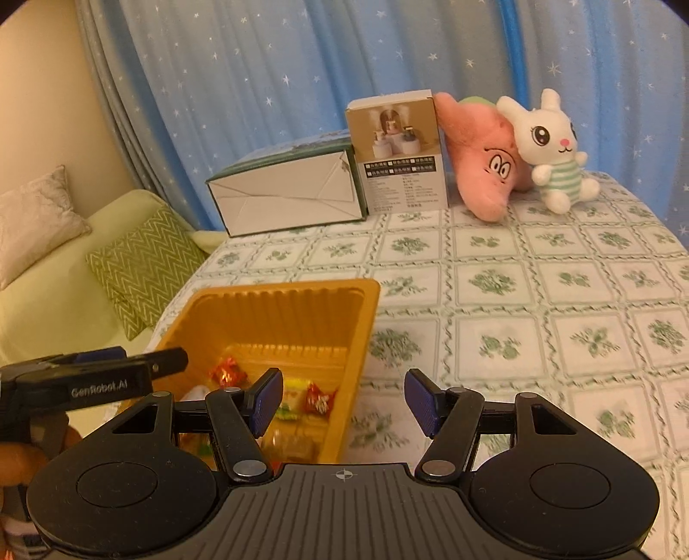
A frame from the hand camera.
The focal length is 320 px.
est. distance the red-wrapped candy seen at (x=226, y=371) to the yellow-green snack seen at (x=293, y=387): 7.6 cm
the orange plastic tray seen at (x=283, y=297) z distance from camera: 30.9 cm
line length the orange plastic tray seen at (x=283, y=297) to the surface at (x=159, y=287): 94.4 cm
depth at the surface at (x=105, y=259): 94.7 cm
